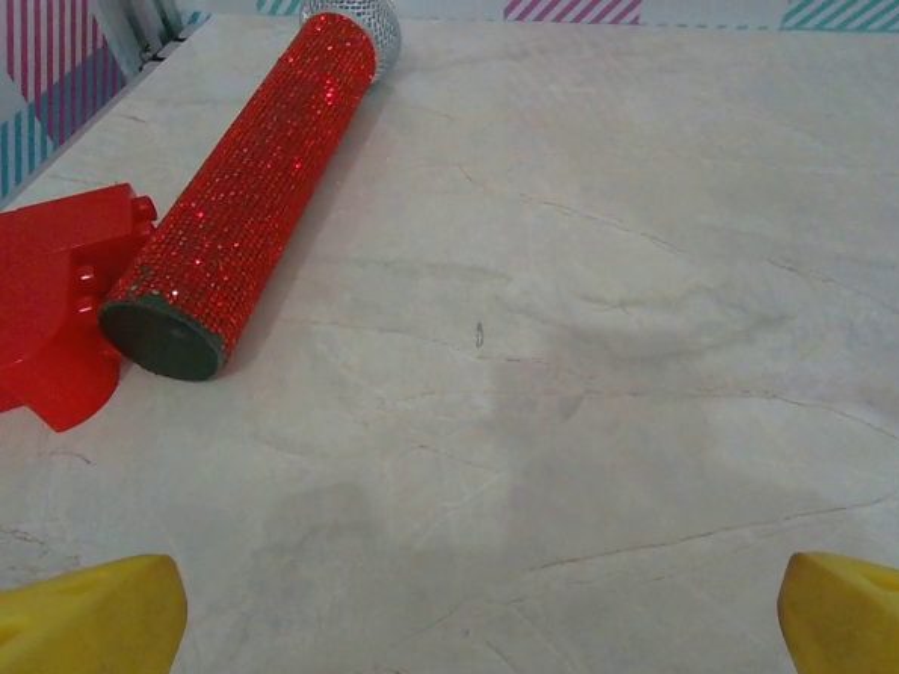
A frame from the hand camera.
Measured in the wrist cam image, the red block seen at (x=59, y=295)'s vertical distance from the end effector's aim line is 0.014 m up.
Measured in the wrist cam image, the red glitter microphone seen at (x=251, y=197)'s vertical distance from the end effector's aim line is 0.035 m up.
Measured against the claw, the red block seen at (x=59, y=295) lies left.
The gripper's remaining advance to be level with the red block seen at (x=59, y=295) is 0.099 m.
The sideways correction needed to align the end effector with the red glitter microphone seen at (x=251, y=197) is 0.076 m left.
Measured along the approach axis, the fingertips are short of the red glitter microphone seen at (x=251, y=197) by 0.137 m.
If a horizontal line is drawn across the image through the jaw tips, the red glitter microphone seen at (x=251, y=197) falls above it.
